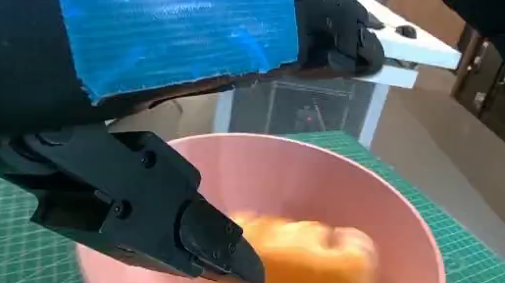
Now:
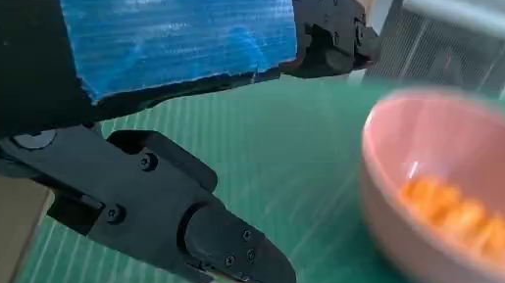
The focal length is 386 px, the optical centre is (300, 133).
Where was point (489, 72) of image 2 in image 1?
[345, 117]
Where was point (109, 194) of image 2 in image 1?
on the gripper
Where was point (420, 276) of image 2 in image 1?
out of view
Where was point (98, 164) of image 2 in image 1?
on the gripper
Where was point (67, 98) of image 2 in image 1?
on the gripper
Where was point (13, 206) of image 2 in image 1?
out of view
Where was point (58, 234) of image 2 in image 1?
out of view
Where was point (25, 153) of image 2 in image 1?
on the gripper
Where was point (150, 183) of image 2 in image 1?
on the gripper
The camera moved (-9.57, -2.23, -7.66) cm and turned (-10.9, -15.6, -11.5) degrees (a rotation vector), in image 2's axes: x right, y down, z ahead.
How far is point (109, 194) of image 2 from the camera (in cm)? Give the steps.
Match in image 1: it moves with the camera, so can't triangulate
Estimated depth ≈ 7.7 cm
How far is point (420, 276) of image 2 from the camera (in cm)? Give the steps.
Match in image 1: out of view, so can't triangulate
Estimated depth ≈ 26.4 cm
